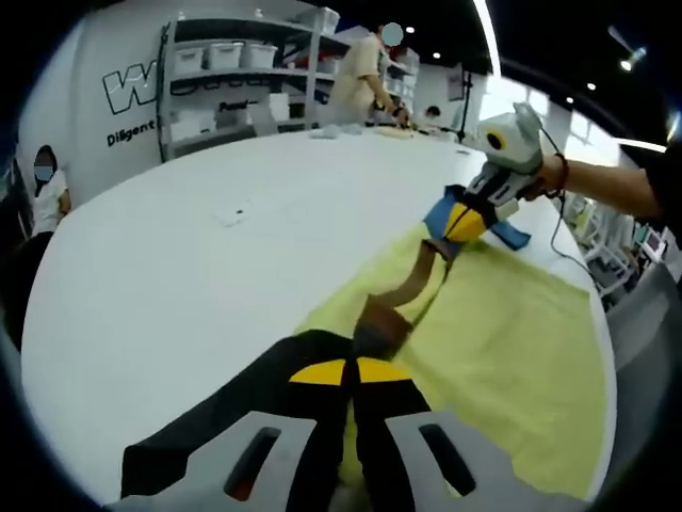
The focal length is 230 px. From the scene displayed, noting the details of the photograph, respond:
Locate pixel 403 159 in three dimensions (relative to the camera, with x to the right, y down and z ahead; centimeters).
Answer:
(17.8, -29.7, 64.2)

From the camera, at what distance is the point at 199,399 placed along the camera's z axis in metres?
0.103

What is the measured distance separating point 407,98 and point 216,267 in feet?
16.204

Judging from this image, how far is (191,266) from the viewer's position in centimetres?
19.8

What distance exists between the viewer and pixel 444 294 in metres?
0.197

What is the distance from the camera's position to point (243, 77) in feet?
5.202

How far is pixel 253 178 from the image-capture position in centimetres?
40.2

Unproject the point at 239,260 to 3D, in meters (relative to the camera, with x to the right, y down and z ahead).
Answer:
(-0.109, 0.005, 0.214)

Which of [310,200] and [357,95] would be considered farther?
[357,95]

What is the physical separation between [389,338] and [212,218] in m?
0.276

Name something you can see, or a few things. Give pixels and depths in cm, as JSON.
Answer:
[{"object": "white worktop", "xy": [213, 245], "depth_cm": 22.9}, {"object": "garment", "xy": [512, 332], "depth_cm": 16.3}]

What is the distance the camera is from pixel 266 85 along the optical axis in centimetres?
206.7

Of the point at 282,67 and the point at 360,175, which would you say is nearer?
the point at 360,175

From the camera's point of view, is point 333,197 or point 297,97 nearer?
point 333,197

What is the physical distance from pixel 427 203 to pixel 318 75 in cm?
245.5

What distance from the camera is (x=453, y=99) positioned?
63.69 inches

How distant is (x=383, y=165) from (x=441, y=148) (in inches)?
28.57

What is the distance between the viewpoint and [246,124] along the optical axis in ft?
5.534
